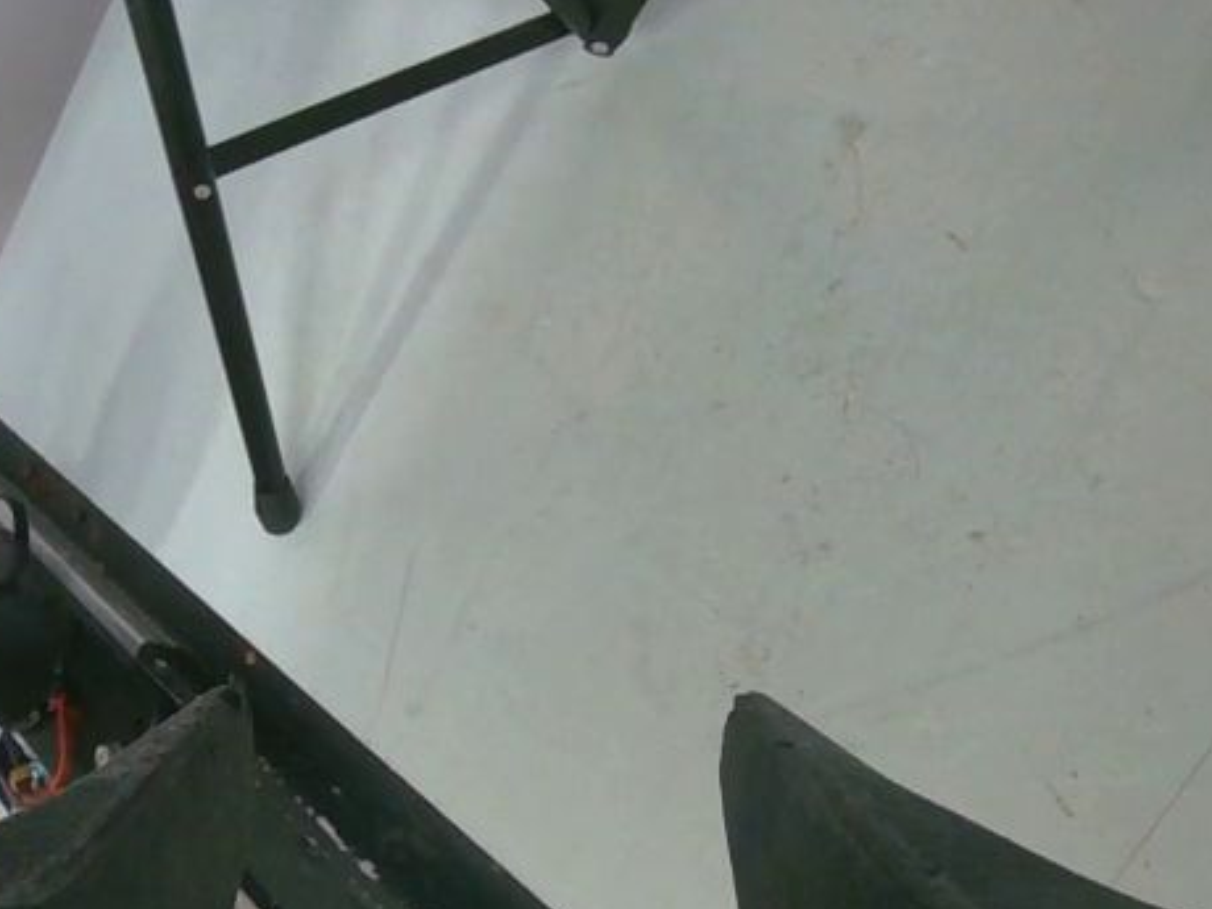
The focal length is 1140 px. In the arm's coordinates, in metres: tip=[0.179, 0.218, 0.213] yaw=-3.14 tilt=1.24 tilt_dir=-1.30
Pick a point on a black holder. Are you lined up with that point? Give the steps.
Black holder: at (591, 6)
Spot straight below the gripper: (953, 801)
Error right in the image ≈ -0.091 m
Error up in the image ≈ 0.286 m
Image right, in the arm's axes = (cos(yaw), sin(yaw)) = (cos(-3.14), sin(-3.14)) = (-1.000, -0.002)
Image up, in the arm's axes = (-sin(yaw), cos(yaw)) = (0.002, -1.000)
Move = error right × image right + error up × image up = -0.091 × (-1.000, -0.002) + 0.286 × (0.002, -1.000) = (0.092, -0.286) m
New position = tip + move = (0.179, 0.218) + (0.092, -0.286) = (0.271, -0.068) m
Length of the move = √(0.092² + (-0.286)²) = 0.300 m
Lined up (within 0.02 m)? 0.300 ≥ 0.02, so no
